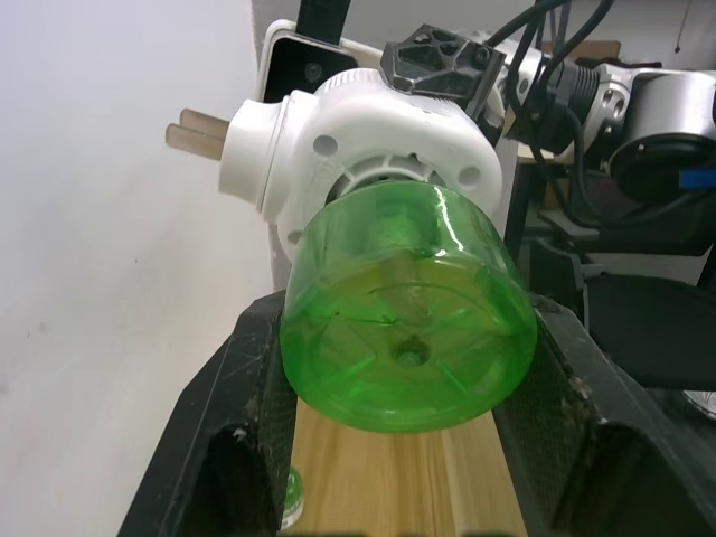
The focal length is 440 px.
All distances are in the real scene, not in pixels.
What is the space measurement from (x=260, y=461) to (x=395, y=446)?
0.395 m

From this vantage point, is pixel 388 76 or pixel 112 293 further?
pixel 112 293

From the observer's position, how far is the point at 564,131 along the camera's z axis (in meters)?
0.275

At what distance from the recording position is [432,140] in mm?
102

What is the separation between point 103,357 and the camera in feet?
0.943

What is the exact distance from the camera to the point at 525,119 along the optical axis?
0.892 feet

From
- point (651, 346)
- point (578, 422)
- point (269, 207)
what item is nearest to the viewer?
point (578, 422)

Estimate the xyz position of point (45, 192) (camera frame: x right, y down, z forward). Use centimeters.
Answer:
(-16.6, -3.7, 23.8)

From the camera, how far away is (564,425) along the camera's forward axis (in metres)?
0.063

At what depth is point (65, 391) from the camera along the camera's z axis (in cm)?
25.3

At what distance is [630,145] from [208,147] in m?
0.255

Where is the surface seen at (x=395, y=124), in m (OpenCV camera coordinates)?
(0.010, -0.031, 0.100)

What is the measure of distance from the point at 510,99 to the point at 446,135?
0.176 meters

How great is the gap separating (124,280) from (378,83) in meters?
0.266

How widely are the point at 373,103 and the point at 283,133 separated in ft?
0.073

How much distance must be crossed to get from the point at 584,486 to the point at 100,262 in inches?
11.70

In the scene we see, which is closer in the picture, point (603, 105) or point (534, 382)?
point (534, 382)

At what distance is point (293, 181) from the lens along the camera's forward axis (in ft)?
0.355

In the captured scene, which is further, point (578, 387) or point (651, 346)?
point (651, 346)

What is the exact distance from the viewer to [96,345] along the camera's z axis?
281 millimetres

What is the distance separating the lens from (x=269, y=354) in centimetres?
6.9

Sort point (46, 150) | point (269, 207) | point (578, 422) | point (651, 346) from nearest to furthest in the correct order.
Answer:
point (578, 422), point (269, 207), point (46, 150), point (651, 346)

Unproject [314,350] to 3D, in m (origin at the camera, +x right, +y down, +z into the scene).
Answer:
(-0.006, 0.014, 0.070)
